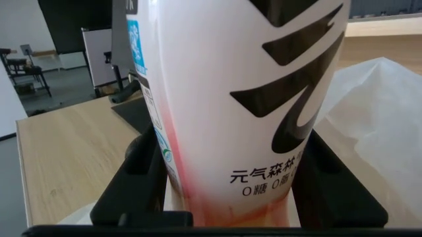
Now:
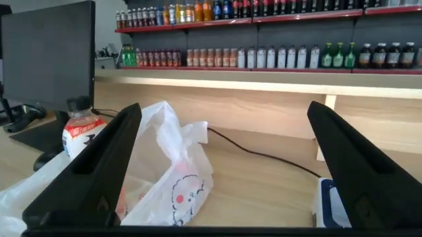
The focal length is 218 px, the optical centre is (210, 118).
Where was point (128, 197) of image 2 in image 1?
out of view
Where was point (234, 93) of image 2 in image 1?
out of view
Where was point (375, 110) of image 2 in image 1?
out of view
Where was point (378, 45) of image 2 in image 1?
out of view
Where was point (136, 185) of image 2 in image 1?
out of view
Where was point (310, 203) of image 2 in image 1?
out of view
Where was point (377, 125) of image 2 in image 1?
out of view
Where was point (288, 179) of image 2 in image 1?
out of view
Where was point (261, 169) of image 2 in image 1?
out of view
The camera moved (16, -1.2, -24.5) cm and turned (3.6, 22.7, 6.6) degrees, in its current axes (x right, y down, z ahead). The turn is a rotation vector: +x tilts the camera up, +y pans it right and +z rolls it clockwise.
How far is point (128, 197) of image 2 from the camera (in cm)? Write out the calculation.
Same point in image 1: out of view, so can't triangulate
Depth by eye ≈ 41.6 cm
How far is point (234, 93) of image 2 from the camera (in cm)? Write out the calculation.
Same point in image 1: out of view, so can't triangulate
Depth by eye ≈ 59.7 cm
